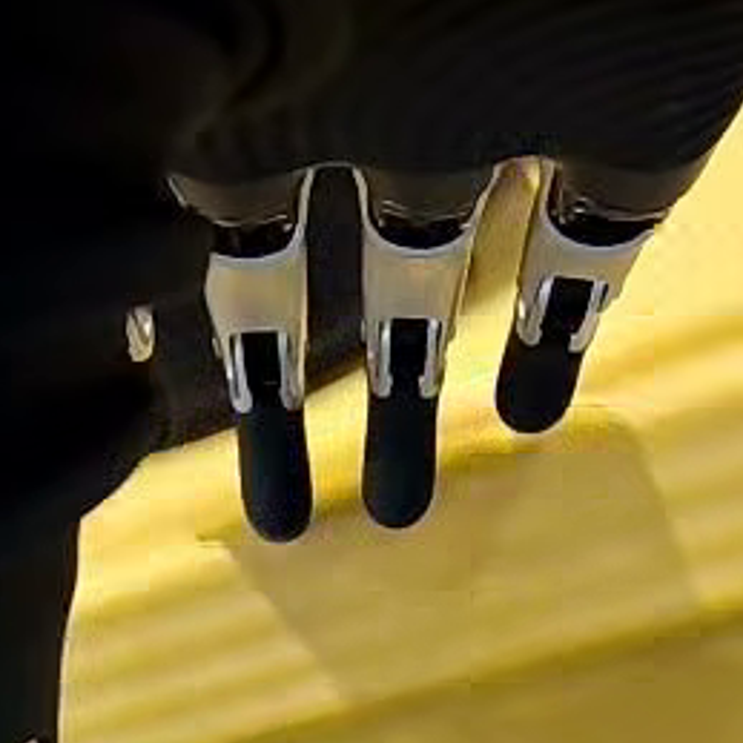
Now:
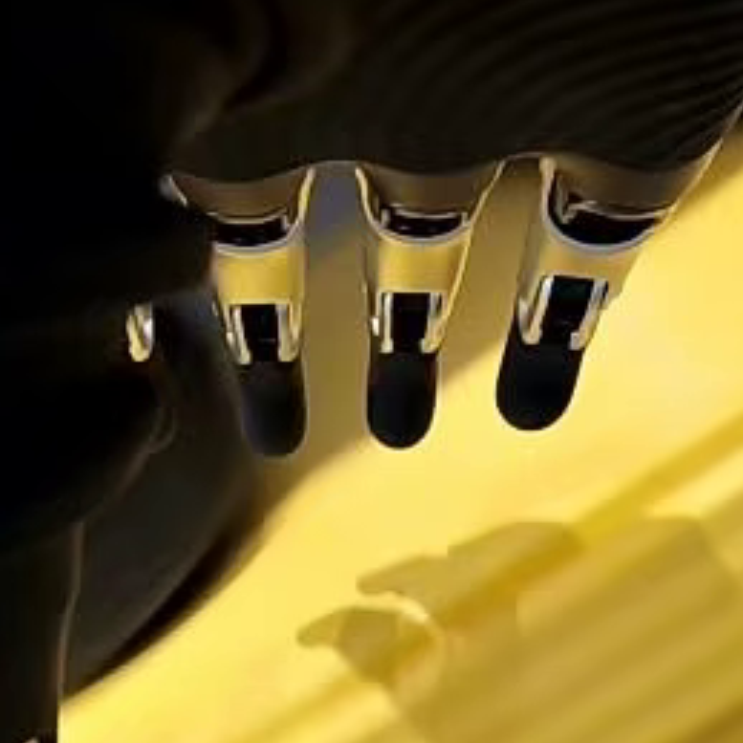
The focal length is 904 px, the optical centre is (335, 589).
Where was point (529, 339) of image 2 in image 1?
on the gripper
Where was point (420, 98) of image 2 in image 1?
on the gripper
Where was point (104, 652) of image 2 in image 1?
hidden
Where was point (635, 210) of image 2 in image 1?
on the gripper
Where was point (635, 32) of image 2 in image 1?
on the gripper
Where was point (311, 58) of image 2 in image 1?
on the gripper
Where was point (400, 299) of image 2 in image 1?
on the gripper
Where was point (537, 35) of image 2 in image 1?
on the gripper
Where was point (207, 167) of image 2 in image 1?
on the gripper
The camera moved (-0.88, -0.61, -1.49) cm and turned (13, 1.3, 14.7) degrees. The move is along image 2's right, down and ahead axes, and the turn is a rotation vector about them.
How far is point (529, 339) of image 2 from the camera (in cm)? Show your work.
Same point in image 1: it moves with the camera, so can't triangulate
Depth by eye ≈ 15.1 cm
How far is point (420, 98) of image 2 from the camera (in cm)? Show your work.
Same point in image 1: it moves with the camera, so can't triangulate
Depth by eye ≈ 7.7 cm
